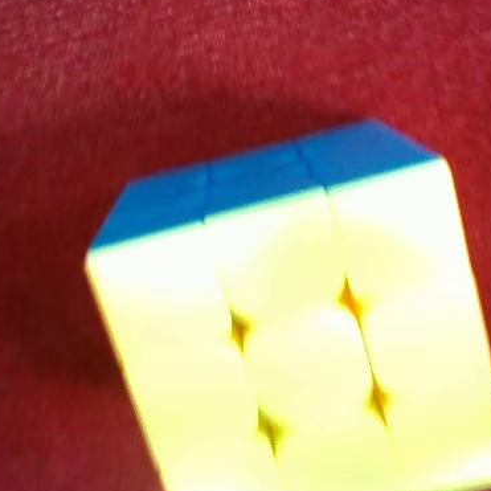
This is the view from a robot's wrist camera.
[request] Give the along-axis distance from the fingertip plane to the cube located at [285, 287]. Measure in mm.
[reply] 8 millimetres or so.
